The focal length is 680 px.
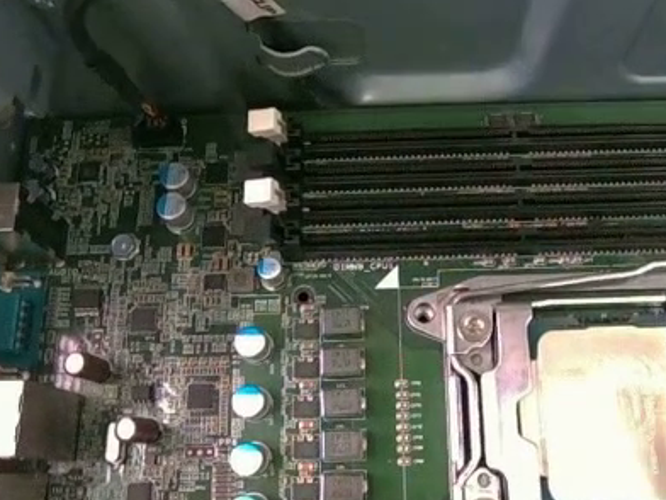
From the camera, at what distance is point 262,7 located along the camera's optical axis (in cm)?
16.4

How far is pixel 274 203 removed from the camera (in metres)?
0.17

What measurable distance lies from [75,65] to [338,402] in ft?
0.35

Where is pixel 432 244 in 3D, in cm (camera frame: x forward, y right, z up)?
(18.1, 2.7, 0.2)

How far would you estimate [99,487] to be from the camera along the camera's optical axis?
17.2cm

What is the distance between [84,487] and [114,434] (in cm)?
1.9

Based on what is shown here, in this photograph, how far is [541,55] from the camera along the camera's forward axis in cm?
17.9

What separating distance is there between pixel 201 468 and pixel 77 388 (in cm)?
3.9

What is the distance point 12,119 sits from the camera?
19.9cm

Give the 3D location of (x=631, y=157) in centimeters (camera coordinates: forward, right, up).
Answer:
(18.4, 8.4, 2.6)

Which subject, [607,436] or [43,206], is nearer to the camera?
[607,436]

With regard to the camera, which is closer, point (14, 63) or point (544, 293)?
point (14, 63)

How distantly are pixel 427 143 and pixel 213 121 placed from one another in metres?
0.06

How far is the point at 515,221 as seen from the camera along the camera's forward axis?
0.18m

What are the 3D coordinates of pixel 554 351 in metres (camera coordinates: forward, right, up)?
(0.164, 0.056, -0.025)

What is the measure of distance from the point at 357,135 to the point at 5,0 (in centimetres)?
8.9

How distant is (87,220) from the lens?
0.20 meters

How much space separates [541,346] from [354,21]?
94 mm

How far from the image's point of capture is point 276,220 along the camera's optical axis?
17.4 centimetres

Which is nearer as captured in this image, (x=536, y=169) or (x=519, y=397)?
(x=519, y=397)

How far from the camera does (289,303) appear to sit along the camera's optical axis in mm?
182
